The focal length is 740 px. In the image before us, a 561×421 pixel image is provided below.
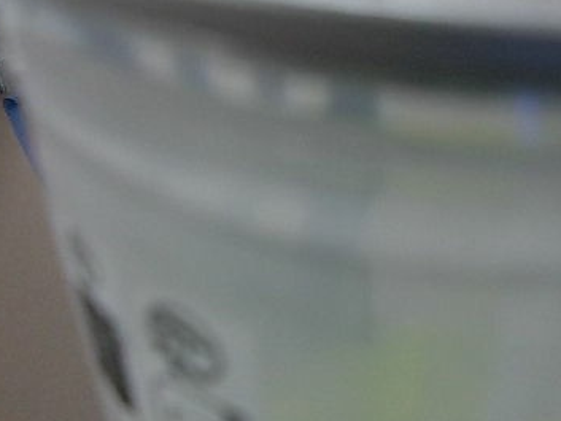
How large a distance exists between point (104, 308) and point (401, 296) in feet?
0.250

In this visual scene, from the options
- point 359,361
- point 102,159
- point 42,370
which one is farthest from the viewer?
point 42,370

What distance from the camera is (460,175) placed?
13.4 centimetres

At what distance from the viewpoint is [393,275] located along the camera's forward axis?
0.423 ft

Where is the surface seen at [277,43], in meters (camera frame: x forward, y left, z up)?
(0.136, 0.001, 0.031)

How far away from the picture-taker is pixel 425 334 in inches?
5.15

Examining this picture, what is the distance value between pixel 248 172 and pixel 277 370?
0.036 metres

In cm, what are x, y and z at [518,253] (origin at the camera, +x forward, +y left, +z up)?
(13.7, -4.5, -0.8)

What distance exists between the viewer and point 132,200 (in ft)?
0.494

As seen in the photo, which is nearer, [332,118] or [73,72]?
[332,118]

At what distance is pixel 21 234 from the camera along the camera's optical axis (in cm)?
37.2

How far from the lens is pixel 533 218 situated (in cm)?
14.0

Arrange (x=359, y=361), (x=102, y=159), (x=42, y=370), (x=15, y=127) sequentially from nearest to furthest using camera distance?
(x=359, y=361), (x=102, y=159), (x=42, y=370), (x=15, y=127)

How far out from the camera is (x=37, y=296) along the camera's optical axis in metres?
0.336

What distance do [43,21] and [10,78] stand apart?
340mm

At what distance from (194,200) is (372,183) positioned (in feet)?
0.110

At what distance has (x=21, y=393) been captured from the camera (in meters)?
0.293

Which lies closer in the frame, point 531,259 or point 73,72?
point 531,259

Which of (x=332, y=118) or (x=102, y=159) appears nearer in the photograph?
(x=332, y=118)

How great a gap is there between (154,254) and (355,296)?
0.138 feet

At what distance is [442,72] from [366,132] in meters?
0.021

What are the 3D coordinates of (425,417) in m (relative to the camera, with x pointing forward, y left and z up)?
(0.133, -0.026, -0.037)

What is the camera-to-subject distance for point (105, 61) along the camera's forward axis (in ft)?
0.499
